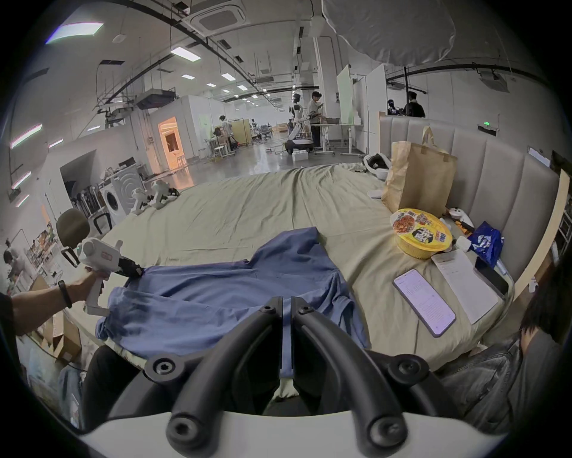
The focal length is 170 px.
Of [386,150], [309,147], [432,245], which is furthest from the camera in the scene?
[309,147]

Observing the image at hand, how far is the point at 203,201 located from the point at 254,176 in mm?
404

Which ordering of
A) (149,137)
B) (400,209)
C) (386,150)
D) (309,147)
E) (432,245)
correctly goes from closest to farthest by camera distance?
(432,245)
(400,209)
(386,150)
(309,147)
(149,137)

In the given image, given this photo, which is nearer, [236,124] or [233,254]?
[233,254]

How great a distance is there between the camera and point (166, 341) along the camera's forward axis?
23.7 cm

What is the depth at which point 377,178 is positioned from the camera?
794mm

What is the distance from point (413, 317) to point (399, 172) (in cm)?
40.8

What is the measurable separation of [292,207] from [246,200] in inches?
9.54

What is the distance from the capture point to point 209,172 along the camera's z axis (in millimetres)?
3957

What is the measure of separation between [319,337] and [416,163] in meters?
0.554

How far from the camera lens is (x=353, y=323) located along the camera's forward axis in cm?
25.1

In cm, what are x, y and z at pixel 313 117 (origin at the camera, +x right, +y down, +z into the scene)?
(69.4, -280.8, 361.5)

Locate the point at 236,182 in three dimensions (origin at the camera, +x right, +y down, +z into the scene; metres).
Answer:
(-0.310, -0.297, 1.016)

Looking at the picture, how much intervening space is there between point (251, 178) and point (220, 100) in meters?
7.684

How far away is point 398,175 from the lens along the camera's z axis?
17.24 inches

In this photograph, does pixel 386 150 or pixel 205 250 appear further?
pixel 386 150

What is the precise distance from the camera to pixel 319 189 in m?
0.748

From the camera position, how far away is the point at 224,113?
6036mm

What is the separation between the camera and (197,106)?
5411 mm

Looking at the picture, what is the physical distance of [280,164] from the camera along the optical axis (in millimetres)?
3386

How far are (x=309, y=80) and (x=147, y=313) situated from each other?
8330 mm

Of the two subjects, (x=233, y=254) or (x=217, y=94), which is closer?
(x=233, y=254)

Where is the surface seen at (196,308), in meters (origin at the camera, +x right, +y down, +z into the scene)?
(-0.193, 0.171, 0.308)
